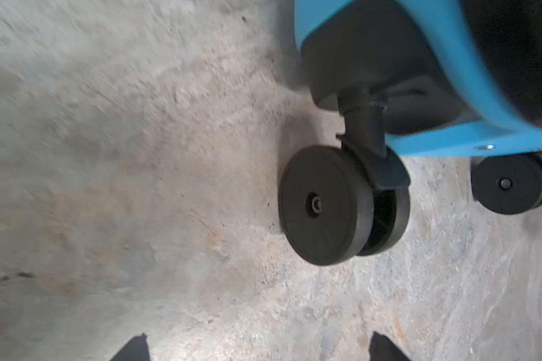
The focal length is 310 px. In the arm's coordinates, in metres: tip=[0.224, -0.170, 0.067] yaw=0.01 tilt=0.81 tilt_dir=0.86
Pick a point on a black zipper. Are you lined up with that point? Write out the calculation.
Black zipper: pixel (541, 0)
Going straight down, the gripper lands at: (183, 301)
Offset right in the image ~ 0.056 m
Offset up in the image ~ 0.093 m
Image right, in the arm's axes = (cos(yaw), sin(yaw)) = (cos(0.01), sin(0.01)) = (1.000, 0.010)
Image up, in the arm's axes = (-sin(yaw), cos(yaw)) = (-0.010, 1.000)
Move = offset right * image right + offset up * image up = 0.056 * (1.000, 0.010) + 0.093 * (-0.010, 1.000) = (0.055, 0.094) m
New position = tip + move = (0.224, -0.170) + (0.055, 0.094) = (0.279, -0.076) m
Distance to move = sqrt(0.055**2 + 0.094**2) = 0.109 m
Lined up (within 0.02 m)? 0.109 >= 0.02, so no
